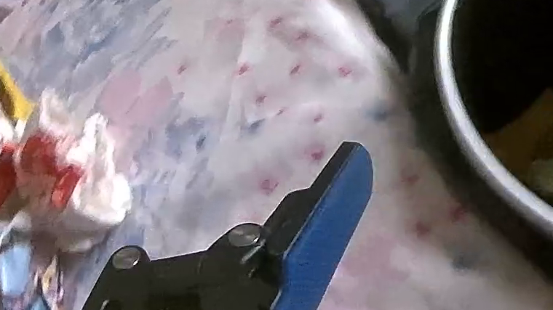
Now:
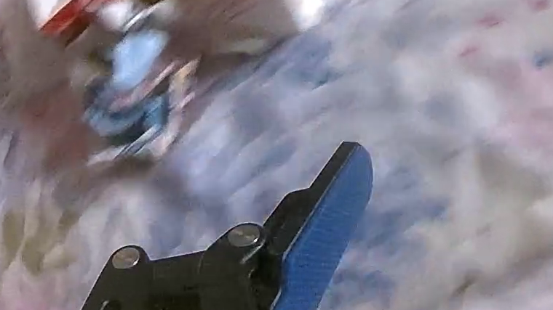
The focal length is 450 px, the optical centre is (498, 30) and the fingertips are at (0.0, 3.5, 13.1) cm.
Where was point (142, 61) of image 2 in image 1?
[20, 269]
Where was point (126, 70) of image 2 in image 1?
[11, 280]
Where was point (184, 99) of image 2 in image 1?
[59, 294]
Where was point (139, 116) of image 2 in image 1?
out of view
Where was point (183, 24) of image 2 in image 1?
[35, 233]
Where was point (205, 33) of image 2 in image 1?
[53, 236]
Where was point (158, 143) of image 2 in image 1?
out of view
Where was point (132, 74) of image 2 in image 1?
[16, 282]
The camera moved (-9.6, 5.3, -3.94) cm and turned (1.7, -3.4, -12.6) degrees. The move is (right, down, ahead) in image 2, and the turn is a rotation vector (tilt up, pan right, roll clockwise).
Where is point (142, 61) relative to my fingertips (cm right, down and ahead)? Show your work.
Match in image 1: (20, 269)
Lens distortion: too large to triangulate
Estimated depth ≈ 14.0 cm
Right of the camera ≈ -14.4 cm
Down from the camera ≈ 1.2 cm
From the fingertips = (right, down, depth) − fingertips = (-14.4, 1.2, 14.0) − (0.0, 3.5, 13.1) = (-14.4, -2.3, 0.9) cm
Between the fingers? no
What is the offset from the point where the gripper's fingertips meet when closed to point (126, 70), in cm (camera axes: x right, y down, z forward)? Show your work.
Match in image 1: (11, 280)
Lens distortion: too large to triangulate
Estimated depth ≈ 13.1 cm
Right of the camera ≈ -14.5 cm
Down from the camera ≈ 1.5 cm
From the fingertips = (right, down, depth) − fingertips = (-14.5, 1.5, 13.1) − (0.0, 3.5, 13.1) = (-14.5, -2.0, 0.0) cm
Between the fingers? no
